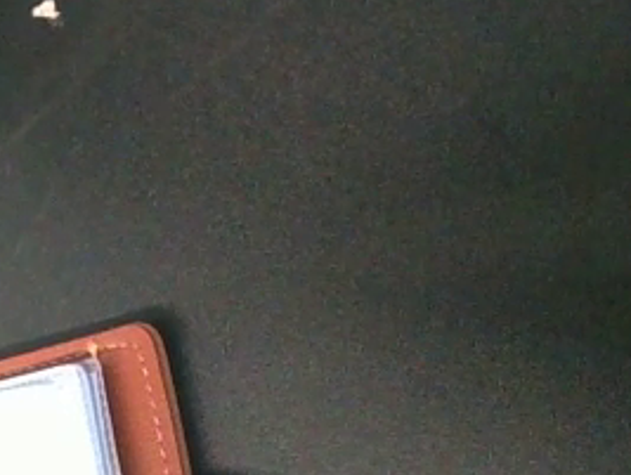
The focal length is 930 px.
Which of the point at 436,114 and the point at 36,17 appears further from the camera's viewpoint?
the point at 36,17

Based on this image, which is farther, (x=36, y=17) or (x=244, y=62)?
(x=36, y=17)

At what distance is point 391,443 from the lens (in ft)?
0.471

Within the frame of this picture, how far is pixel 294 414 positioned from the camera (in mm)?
151

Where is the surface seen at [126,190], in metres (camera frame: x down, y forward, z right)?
(-0.009, 0.168, -0.035)

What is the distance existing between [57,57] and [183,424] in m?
0.074

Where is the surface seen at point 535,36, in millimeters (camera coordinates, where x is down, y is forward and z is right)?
(-27, 138, 30)

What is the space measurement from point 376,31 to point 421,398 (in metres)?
0.056

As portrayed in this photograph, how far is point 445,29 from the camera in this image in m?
0.143

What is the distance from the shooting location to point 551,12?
0.449 feet

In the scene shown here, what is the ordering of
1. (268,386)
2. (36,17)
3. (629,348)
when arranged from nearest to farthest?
1. (629,348)
2. (268,386)
3. (36,17)

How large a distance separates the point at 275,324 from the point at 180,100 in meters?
0.043

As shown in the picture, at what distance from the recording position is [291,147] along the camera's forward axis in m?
0.153

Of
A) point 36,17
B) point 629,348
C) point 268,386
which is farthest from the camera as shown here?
point 36,17

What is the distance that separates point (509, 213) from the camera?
138 mm

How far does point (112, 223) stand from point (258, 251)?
0.031 meters

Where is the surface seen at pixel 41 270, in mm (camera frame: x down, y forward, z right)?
(6, 176, -54)

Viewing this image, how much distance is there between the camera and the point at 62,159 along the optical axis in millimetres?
174

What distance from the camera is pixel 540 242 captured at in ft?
0.446

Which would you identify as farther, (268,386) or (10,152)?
(10,152)

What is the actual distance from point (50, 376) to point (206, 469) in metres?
0.033

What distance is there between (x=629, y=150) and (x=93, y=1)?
0.320 feet

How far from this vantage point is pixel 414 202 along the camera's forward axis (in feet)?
0.473
